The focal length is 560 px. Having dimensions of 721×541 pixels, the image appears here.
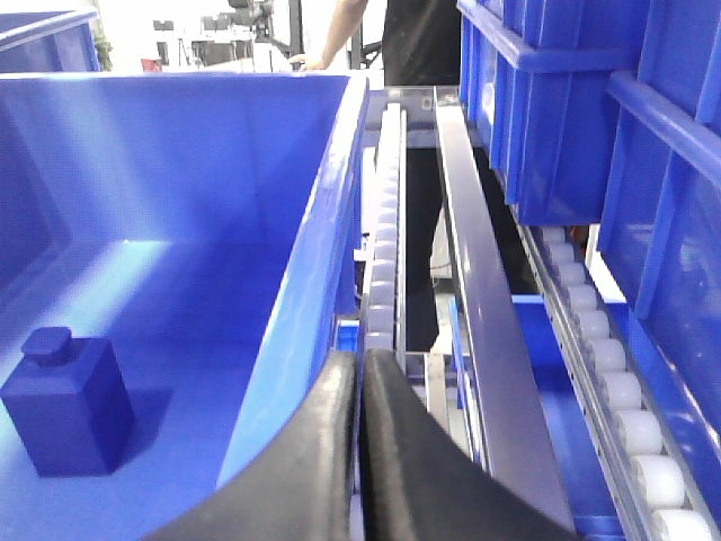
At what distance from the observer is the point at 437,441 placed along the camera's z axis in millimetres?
81

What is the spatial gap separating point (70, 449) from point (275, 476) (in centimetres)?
30.3

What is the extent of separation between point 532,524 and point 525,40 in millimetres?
520

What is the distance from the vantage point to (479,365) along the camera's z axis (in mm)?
364

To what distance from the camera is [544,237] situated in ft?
1.87

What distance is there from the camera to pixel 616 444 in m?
0.36

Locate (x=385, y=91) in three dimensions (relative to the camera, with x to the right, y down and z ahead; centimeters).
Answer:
(4.4, -28.0, 96.8)

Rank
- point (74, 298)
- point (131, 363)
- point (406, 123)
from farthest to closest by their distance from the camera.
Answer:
point (406, 123) > point (74, 298) > point (131, 363)

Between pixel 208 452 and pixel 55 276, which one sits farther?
pixel 55 276

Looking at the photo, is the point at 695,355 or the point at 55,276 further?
the point at 55,276

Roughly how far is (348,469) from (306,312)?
0.408 ft

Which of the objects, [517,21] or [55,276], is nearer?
[55,276]

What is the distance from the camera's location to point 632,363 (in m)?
0.41

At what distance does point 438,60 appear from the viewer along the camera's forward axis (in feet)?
4.14

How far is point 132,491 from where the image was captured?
12.56 inches

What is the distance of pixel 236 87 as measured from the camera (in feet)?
1.59

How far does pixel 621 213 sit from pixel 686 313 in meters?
0.13

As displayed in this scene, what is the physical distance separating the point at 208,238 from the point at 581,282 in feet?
1.18

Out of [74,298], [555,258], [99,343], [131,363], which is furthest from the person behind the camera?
[555,258]

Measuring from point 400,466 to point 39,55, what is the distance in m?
0.68

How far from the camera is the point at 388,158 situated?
77.9 cm

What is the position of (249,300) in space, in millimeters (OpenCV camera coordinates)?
(-95, 41, 479)

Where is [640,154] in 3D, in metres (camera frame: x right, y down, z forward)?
(0.217, -0.076, 0.436)
